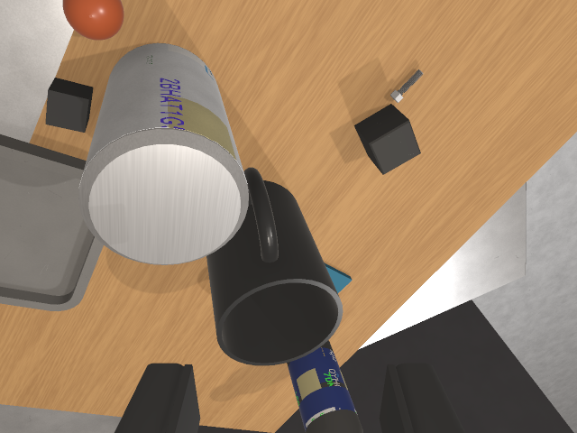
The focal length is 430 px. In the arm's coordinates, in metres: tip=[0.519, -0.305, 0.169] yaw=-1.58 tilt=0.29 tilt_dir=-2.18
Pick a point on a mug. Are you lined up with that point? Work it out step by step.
Mug: at (279, 308)
Where the gripper would land: (234, 179)
Error right in the picture ≈ 0.028 m
Error up in the picture ≈ -0.152 m
Picture right, in the arm's axes = (cos(yaw), sin(yaw)) = (cos(-1.58), sin(-1.58)) = (-0.009, -1.000)
Picture up, in the arm's axes = (-sin(yaw), cos(yaw)) = (1.000, -0.009)
Move = error right × picture right + error up × picture up = 0.028 × (-0.009, -1.000) + (-0.152) × (1.000, -0.009) = (-0.152, -0.027) m
Target = tip + move = (0.519, -0.305) + (-0.152, -0.027) = (0.367, -0.332) m
Distance to move = √((-0.152)² + (-0.027)²) = 0.154 m
Lined up (within 0.02 m)? 0.154 ≥ 0.02, so no
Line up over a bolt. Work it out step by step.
Bolt: at (406, 87)
Where the gripper would land: (234, 179)
Error right in the picture ≈ 0.133 m
Error up in the picture ≈ -0.016 m (as if seen from straight overhead; perspective puts the point's pixel above the landing spot)
Picture right, in the arm's axes = (cos(yaw), sin(yaw)) = (cos(-1.58), sin(-1.58)) = (-0.009, -1.000)
Picture up, in the arm's axes = (-sin(yaw), cos(yaw)) = (1.000, -0.009)
Move = error right × picture right + error up × picture up = 0.133 × (-0.009, -1.000) + (-0.016) × (1.000, -0.009) = (-0.017, -0.133) m
Target = tip + move = (0.519, -0.305) + (-0.017, -0.133) = (0.502, -0.438) m
Distance to move = √((-0.017)² + (-0.133)²) = 0.134 m
Lined up before moving (within 0.02 m)? 0.134 ≥ 0.02, so no
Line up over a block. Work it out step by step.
Block: at (68, 105)
Where the gripper would land: (234, 179)
Error right in the picture ≈ -0.078 m
Error up in the picture ≈ -0.002 m
Picture right, in the arm's axes = (cos(yaw), sin(yaw)) = (cos(-1.58), sin(-1.58)) = (-0.009, -1.000)
Picture up, in the arm's axes = (-sin(yaw), cos(yaw)) = (1.000, -0.009)
Move = error right × picture right + error up × picture up = -0.078 × (-0.009, -1.000) + (-0.002) × (1.000, -0.009) = (-0.001, 0.078) m
Target = tip + move = (0.519, -0.305) + (-0.001, 0.078) = (0.518, -0.227) m
Distance to move = √((-0.001)² + 0.078²) = 0.078 m
Lined up before moving (within 0.02 m)? 0.078 ≥ 0.02, so no
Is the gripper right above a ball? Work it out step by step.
Ball: at (95, 17)
Where the gripper would land: (234, 179)
Error right in the picture ≈ -0.051 m
Error up in the picture ≈ 0.043 m
Picture right, in the arm's axes = (cos(yaw), sin(yaw)) = (cos(-1.58), sin(-1.58)) = (-0.009, -1.000)
Picture up, in the arm's axes = (-sin(yaw), cos(yaw)) = (1.000, -0.009)
Move = error right × picture right + error up × picture up = -0.051 × (-0.009, -1.000) + 0.043 × (1.000, -0.009) = (0.043, 0.051) m
Target = tip + move = (0.519, -0.305) + (0.043, 0.051) = (0.562, -0.254) m
Distance to move = √(0.043² + 0.051²) = 0.067 m
Lined up (within 0.02 m)? 0.067 ≥ 0.02, so no
